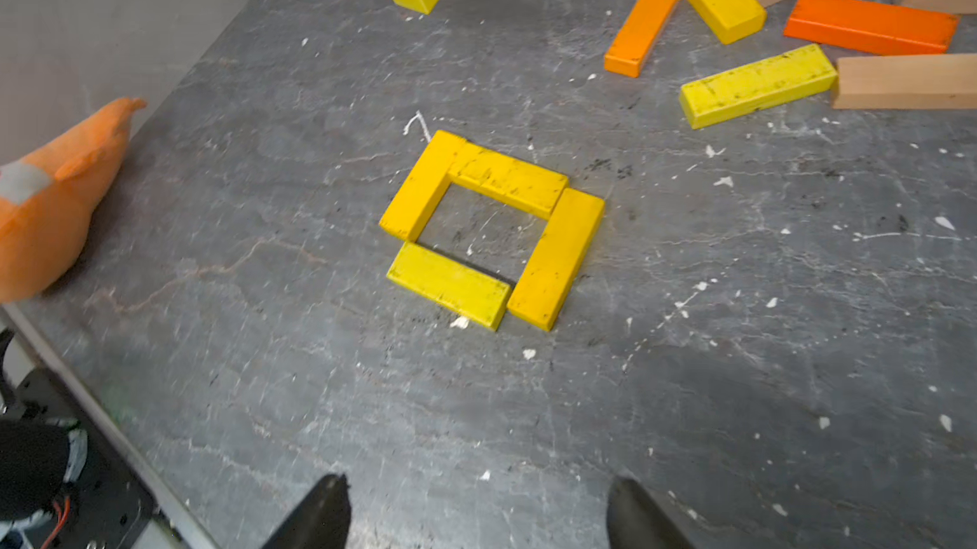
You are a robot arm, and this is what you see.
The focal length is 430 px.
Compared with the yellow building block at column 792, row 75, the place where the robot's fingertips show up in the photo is lower.
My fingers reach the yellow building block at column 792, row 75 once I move 0.21 m right, 0.06 m up and 0.25 m forward.
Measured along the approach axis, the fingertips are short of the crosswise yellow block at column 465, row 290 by 0.18 m.
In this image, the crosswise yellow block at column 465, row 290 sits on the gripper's left.
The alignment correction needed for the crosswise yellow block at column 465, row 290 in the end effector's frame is 0.01 m left and 0.06 m down.
